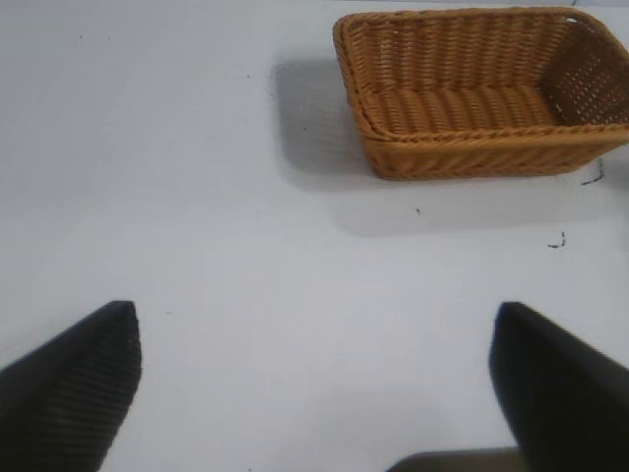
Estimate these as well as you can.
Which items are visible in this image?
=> Brown woven basket, white surface, dark gripper fingers
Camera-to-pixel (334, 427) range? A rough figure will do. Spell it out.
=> Twelve inches.
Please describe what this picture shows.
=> A brown woven basket rests on a white surface with a few small dark marks, while blurred dark gripper fingers appear at the lower corners.
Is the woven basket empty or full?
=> It appears empty
